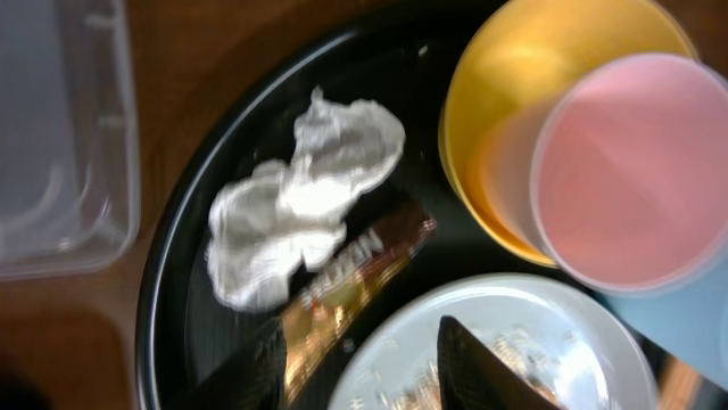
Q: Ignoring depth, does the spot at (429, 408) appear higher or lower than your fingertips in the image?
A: lower
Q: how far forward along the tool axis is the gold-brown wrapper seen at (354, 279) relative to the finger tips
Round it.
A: 9cm
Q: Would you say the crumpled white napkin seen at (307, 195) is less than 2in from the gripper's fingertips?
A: nope
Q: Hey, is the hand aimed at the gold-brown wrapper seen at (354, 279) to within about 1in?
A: nope
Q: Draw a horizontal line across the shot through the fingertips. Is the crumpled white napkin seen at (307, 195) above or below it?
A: above
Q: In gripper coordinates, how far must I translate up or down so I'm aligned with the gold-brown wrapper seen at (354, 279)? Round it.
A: down: 5cm
